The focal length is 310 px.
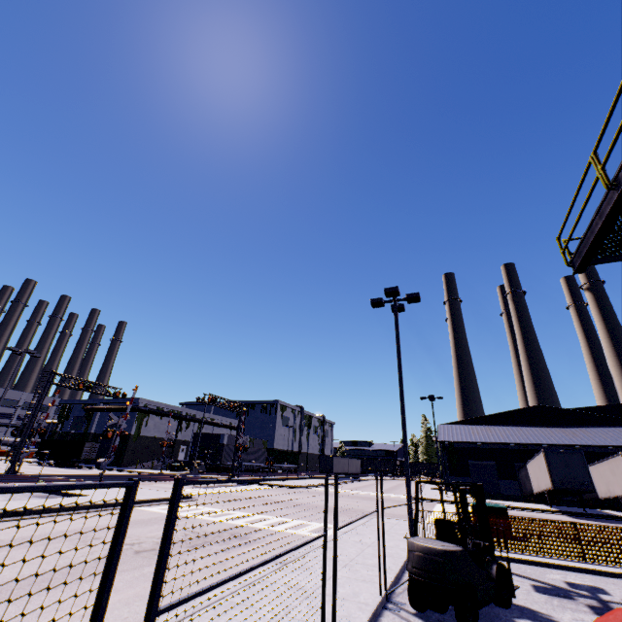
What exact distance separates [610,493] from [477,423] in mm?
15235

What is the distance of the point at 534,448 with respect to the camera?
37500 mm

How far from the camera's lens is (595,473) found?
93.2 feet

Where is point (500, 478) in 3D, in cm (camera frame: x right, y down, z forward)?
(2281, 2023, 3753)

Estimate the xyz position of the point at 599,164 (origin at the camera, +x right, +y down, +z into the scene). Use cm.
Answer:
(608, -308, 656)

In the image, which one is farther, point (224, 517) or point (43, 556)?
point (224, 517)

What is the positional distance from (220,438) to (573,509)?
52982 millimetres

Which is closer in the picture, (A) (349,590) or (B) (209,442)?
(A) (349,590)

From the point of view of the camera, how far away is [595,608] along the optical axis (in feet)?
21.5

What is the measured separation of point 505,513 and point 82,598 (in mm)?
14445

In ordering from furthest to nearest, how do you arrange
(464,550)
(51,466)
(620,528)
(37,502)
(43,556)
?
(51,466)
(37,502)
(620,528)
(464,550)
(43,556)

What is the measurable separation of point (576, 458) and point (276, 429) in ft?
196

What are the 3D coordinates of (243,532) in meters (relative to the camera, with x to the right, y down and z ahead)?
(-2.62, 8.58, 12.06)

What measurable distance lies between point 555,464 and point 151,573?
1148 inches

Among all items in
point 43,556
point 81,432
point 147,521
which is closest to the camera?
point 43,556

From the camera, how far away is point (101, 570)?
737cm

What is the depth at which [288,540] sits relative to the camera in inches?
439

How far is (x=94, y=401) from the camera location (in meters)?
56.8

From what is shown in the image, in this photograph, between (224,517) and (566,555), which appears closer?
(566,555)

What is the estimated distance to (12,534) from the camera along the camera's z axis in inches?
389

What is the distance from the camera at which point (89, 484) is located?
158 cm

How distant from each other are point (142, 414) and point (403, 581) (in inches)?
2233

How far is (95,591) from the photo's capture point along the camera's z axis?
623 cm
